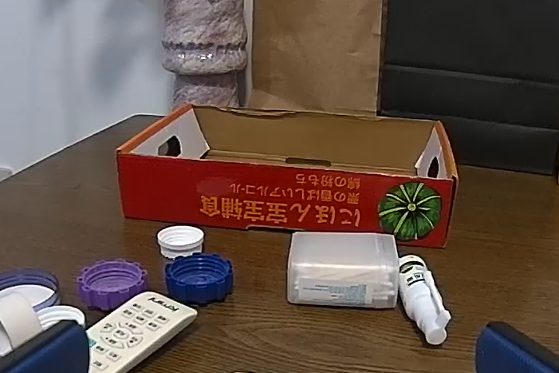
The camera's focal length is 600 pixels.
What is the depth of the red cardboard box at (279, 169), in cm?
56.5
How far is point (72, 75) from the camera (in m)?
1.055
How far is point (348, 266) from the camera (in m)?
0.431
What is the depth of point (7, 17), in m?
1.056
